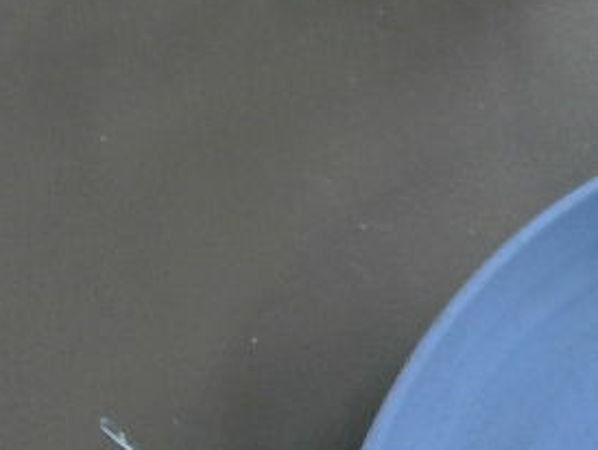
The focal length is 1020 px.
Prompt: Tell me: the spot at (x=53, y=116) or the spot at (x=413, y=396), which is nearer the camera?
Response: spot at (x=413, y=396)

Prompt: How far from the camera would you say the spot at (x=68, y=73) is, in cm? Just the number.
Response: 20.9

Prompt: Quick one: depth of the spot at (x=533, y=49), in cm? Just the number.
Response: 22.5

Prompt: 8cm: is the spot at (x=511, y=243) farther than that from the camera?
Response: yep

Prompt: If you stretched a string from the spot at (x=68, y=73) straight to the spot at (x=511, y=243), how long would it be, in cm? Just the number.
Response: 9.7

